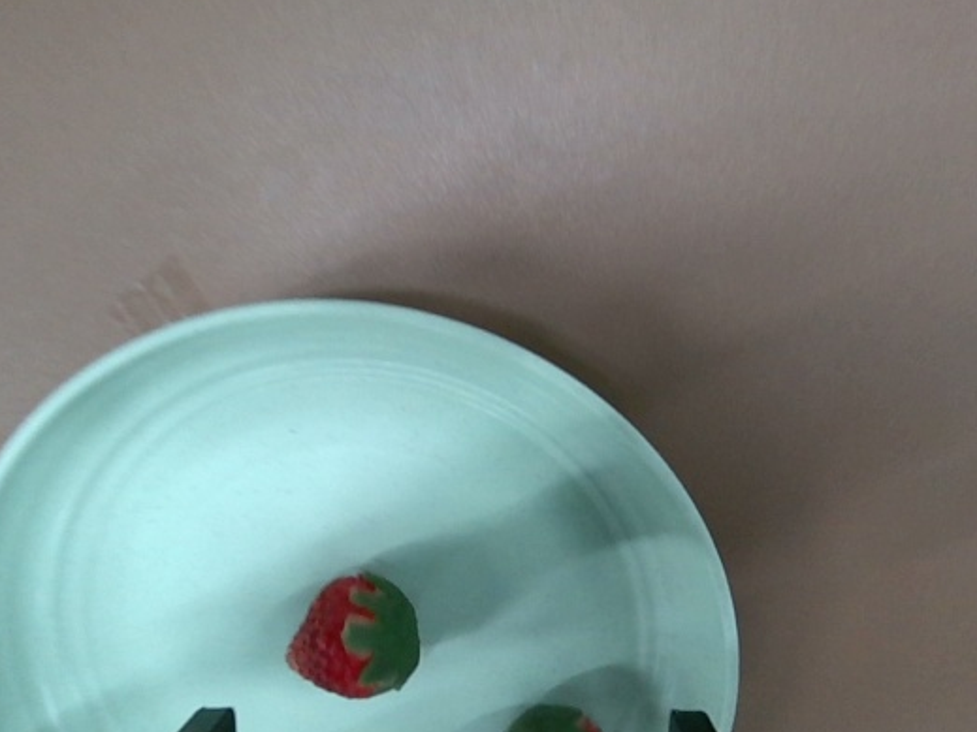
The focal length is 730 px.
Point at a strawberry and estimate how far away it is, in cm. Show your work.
Pixel: (354, 648)
Endpoints: (333, 691), (392, 584)
Size in pixels = √((392 − 333)² + (691 − 584)²) = 122 px
Real size ≈ 3.0 cm
Distance from the camera = focal length × real size / size in pixels = 730 × 3.0 / 122 = 18.0 cm
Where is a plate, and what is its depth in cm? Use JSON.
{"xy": [255, 452], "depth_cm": 18.5}
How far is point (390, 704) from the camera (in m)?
0.207
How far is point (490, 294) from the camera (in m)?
0.179
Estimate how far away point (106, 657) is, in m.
0.200
